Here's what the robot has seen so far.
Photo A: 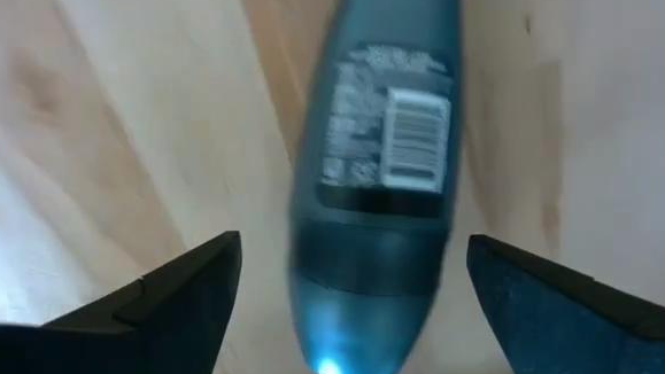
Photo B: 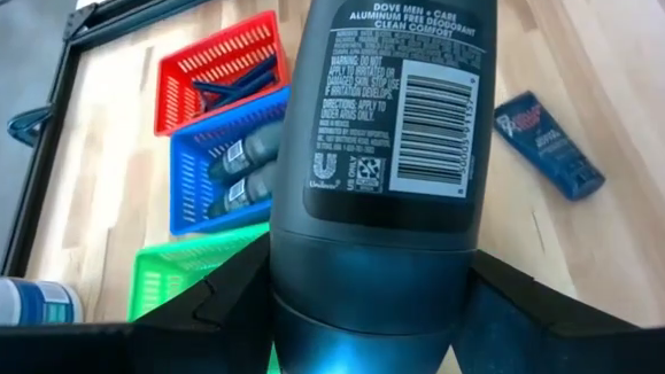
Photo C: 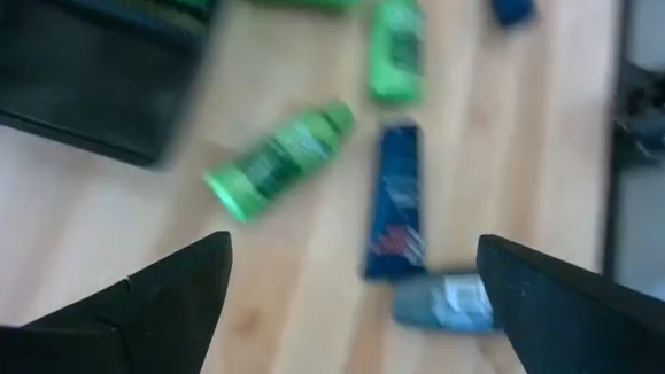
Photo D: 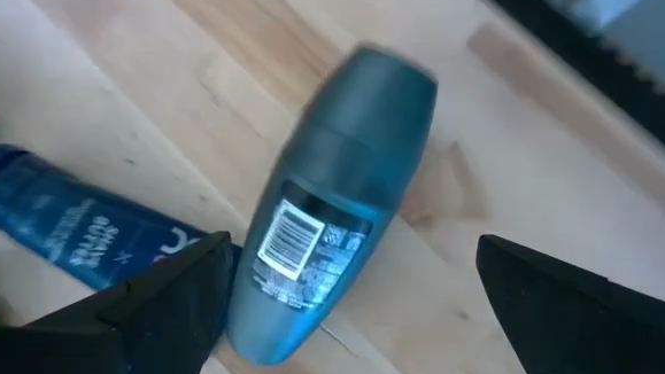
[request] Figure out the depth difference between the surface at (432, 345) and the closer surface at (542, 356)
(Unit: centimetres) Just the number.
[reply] 8
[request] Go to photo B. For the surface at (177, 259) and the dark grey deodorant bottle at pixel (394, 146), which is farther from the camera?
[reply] surface at (177, 259)
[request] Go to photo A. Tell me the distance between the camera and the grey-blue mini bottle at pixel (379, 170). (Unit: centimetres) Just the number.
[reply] 9
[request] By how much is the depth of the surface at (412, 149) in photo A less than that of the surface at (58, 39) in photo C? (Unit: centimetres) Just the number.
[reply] 14
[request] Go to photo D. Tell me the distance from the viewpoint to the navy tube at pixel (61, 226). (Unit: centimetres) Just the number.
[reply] 13
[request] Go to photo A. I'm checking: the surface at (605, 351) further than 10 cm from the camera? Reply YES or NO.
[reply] NO.
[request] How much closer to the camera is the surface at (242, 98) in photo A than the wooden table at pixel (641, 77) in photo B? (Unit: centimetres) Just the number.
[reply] 20
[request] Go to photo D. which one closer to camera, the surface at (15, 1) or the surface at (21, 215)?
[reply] surface at (21, 215)
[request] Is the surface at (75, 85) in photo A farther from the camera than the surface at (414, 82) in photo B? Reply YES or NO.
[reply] YES.
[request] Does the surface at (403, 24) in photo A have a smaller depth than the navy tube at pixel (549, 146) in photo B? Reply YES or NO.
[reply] YES.
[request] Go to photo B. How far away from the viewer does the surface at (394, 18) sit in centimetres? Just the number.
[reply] 7
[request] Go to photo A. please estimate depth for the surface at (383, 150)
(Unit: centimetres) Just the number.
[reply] 9
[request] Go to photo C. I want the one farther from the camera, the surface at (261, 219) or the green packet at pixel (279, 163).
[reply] surface at (261, 219)
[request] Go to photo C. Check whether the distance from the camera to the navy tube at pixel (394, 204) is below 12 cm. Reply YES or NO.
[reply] NO.
